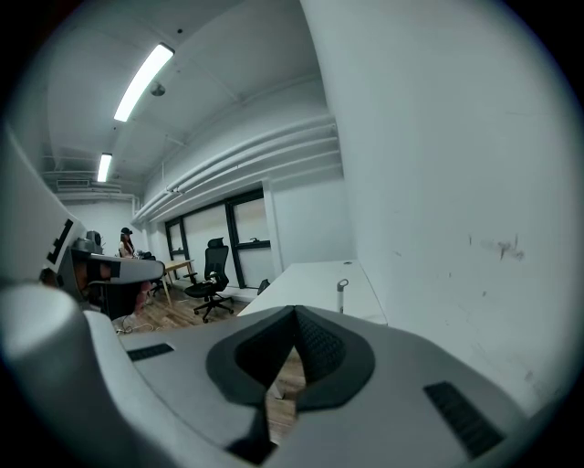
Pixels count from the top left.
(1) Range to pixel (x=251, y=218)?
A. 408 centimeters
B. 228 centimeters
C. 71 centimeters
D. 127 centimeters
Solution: B
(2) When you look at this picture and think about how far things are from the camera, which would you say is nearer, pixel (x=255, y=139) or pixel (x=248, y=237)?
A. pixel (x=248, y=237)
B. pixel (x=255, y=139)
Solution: B
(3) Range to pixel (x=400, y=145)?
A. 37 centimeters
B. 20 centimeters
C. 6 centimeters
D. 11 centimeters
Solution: B
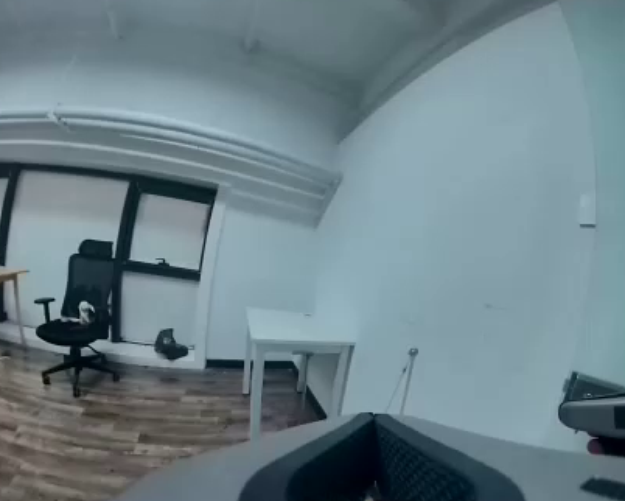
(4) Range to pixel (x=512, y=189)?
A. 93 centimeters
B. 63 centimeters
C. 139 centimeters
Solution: B
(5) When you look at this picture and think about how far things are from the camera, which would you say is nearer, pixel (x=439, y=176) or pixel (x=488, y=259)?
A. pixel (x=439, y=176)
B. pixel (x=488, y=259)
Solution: B
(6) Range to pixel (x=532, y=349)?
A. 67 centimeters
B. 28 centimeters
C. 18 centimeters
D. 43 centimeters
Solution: D
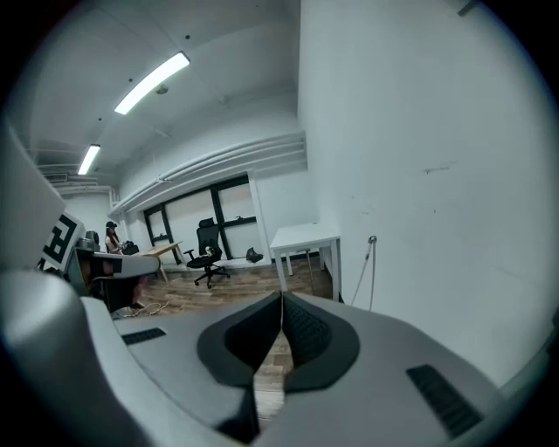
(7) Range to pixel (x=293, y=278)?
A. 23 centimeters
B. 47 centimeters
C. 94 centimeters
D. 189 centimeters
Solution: D
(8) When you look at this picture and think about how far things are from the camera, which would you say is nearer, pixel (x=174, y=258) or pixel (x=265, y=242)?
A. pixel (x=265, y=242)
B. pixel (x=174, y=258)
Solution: A
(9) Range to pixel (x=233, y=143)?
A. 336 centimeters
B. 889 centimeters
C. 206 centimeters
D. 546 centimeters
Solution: C
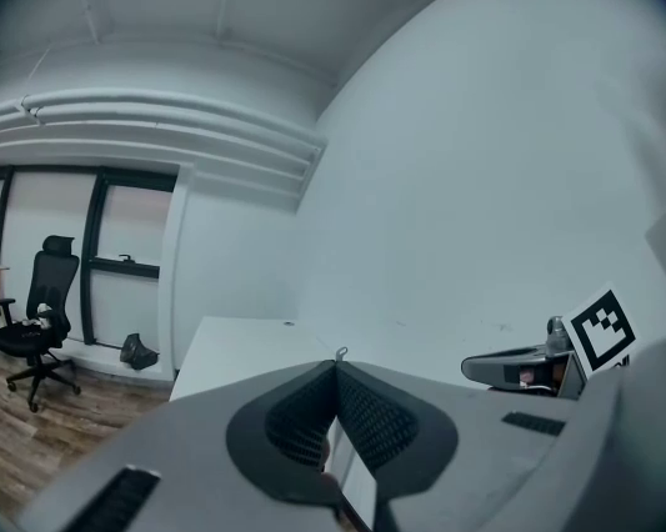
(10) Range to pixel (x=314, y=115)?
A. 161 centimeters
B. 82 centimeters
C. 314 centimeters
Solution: A
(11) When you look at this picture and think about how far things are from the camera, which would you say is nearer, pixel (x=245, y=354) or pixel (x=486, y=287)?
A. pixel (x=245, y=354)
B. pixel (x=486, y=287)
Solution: B
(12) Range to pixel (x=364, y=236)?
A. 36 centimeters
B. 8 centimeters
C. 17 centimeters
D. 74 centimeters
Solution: D
